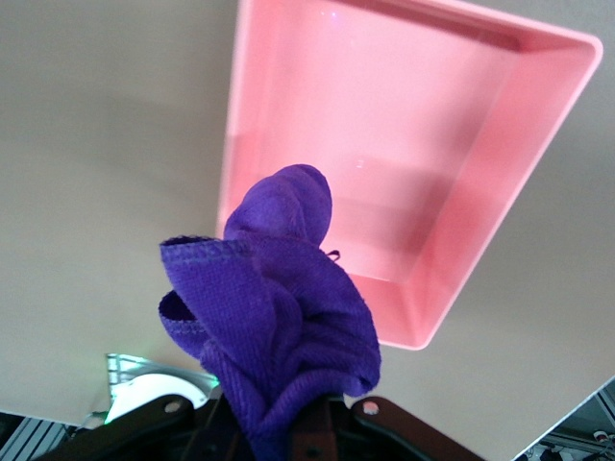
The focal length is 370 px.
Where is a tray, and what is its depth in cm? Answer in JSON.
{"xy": [385, 115], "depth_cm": 36.9}
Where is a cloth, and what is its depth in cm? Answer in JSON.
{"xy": [279, 308], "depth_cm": 11.4}
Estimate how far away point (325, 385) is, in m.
0.11
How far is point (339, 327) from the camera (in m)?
0.12
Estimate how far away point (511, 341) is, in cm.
52.6
